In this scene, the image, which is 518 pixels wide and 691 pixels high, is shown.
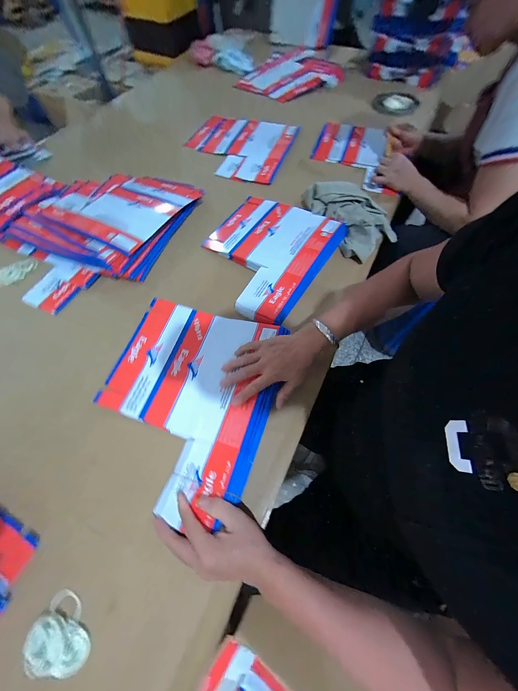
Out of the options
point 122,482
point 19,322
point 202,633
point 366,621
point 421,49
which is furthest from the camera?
point 421,49

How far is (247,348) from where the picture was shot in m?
0.43

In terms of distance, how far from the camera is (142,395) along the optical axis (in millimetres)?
431

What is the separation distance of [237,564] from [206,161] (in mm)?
1107

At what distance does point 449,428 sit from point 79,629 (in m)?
0.49

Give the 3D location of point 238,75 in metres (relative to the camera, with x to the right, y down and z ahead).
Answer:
(-0.105, -1.356, 1.188)

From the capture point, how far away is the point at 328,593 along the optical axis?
27.7 cm

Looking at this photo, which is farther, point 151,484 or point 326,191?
point 326,191

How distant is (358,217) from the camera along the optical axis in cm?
60.1

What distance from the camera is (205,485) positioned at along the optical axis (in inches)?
13.40

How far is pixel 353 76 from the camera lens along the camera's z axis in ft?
3.67

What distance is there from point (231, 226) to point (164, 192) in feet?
0.72

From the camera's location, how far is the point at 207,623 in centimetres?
29.3

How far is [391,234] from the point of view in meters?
0.63

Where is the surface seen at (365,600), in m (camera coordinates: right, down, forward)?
(0.125, 0.299, 0.277)

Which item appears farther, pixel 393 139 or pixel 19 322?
pixel 393 139

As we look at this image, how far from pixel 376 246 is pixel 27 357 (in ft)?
2.90

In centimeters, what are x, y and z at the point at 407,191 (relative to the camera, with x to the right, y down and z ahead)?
(43.1, -44.4, 68.3)

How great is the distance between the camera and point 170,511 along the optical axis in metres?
0.34

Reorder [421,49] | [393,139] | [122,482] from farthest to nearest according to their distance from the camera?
[421,49] > [393,139] > [122,482]

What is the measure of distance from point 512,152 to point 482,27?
0.832 ft

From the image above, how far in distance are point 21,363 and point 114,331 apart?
202 mm

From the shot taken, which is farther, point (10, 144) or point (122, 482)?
point (10, 144)
